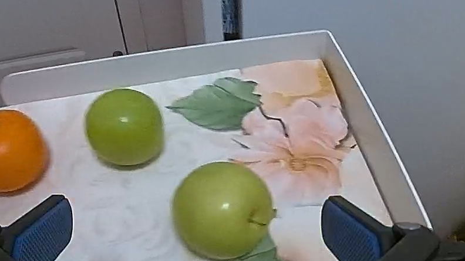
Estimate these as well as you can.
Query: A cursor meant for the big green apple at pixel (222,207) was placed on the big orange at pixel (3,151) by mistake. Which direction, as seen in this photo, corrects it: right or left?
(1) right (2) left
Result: (1)
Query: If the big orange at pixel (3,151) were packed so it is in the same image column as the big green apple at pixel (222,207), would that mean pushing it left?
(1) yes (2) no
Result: (2)
